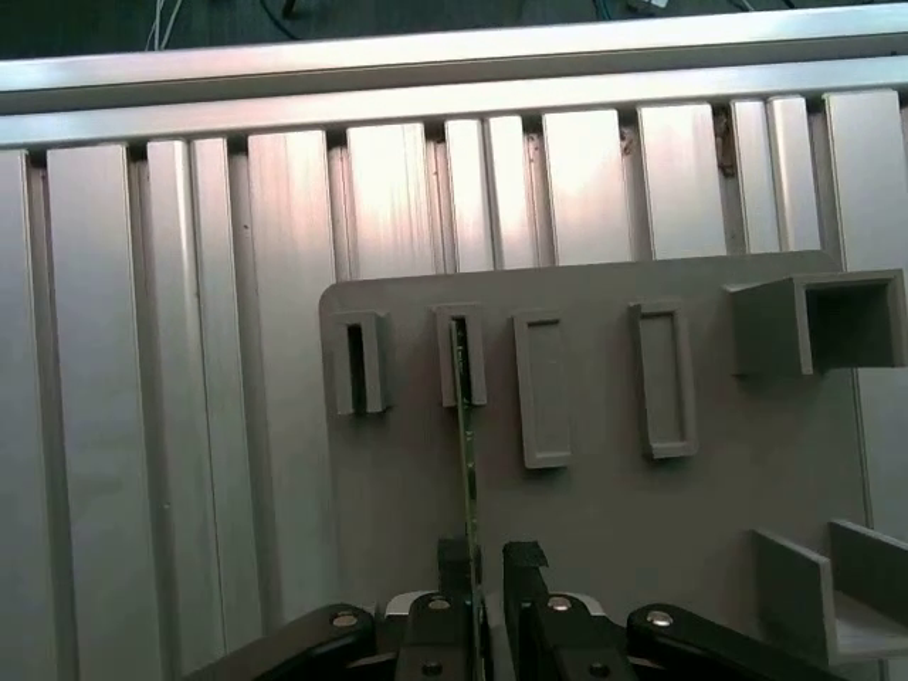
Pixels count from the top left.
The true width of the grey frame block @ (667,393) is 19 millimetres.
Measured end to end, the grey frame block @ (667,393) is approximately 58 millimetres.
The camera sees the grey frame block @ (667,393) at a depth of 210 millimetres.
